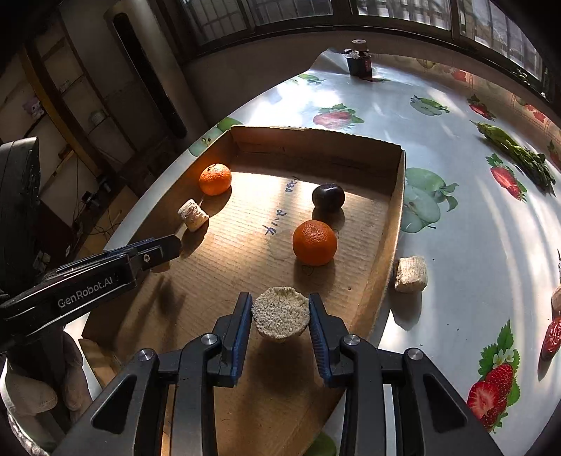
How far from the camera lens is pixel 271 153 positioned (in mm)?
237

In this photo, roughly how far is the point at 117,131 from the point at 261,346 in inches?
76.13

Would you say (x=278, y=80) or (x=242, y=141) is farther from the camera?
(x=278, y=80)

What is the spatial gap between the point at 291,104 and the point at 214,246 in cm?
28.8

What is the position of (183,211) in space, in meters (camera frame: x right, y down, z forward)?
(-0.087, -0.029, 0.185)

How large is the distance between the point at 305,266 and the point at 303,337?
2.06 inches

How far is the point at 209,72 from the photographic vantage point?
4.109ft

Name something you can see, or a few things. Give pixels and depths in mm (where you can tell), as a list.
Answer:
- round beige slice (281,316): 106 mm
- dark jar (361,61)
- loose beige chunk (410,274): 118 mm
- red date (552,339)

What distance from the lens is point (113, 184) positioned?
1.284 m

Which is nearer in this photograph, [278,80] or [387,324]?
[387,324]

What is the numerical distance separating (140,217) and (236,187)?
126mm

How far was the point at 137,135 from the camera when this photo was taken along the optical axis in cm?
136.6

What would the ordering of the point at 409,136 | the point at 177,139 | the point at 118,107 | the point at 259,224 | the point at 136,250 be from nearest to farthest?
the point at 136,250 < the point at 259,224 < the point at 409,136 < the point at 118,107 < the point at 177,139

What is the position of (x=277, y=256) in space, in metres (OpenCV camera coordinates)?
(0.000, 0.011, 0.169)

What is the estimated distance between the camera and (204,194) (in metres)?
0.231

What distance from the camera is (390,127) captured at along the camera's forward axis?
0.234m

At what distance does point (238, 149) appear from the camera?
0.839 feet

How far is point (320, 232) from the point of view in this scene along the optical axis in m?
0.142
